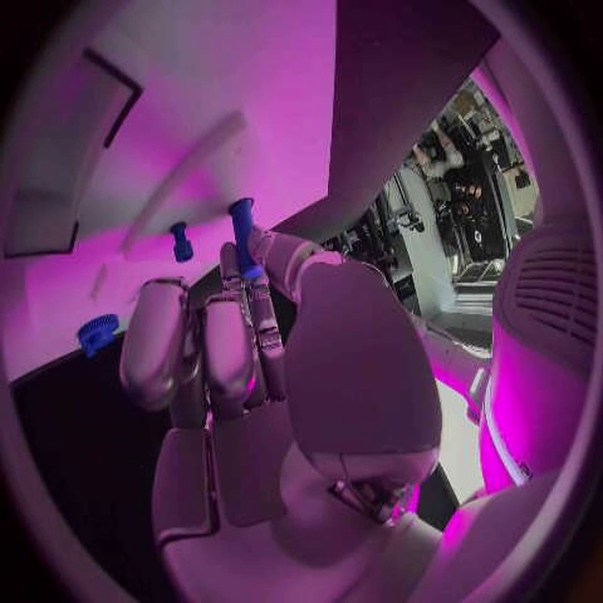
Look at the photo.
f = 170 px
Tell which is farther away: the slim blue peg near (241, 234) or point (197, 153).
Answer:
The slim blue peg near (241, 234) lies farther out.
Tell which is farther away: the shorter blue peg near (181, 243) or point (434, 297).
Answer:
Point (434, 297) lies farther out.
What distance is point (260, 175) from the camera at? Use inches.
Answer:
The camera is 4.3 in from point (260, 175).
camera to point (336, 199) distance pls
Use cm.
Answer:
Close to 24.4 cm.
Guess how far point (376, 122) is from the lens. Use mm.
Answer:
The camera is 102 mm from point (376, 122).
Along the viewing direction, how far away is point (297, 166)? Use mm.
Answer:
121 mm from the camera.
